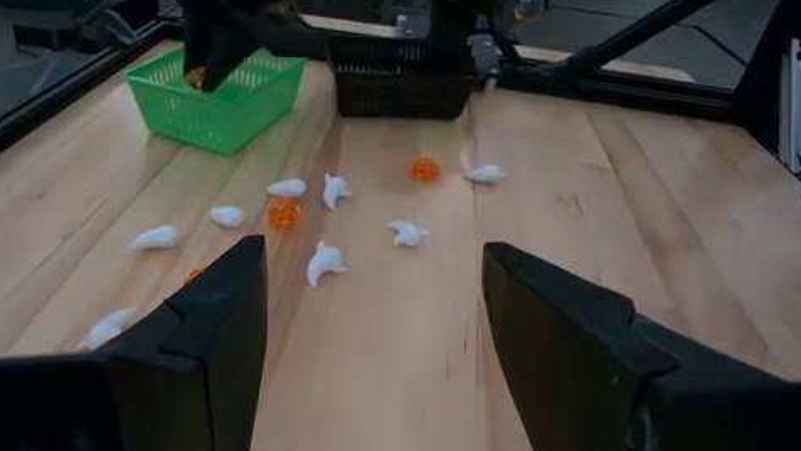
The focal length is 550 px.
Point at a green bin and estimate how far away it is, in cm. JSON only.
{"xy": [214, 122], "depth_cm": 45.2}
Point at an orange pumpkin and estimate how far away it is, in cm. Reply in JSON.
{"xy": [424, 170], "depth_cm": 47.7}
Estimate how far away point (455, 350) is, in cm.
31.6
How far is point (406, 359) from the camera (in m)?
0.308
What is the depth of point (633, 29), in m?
0.635
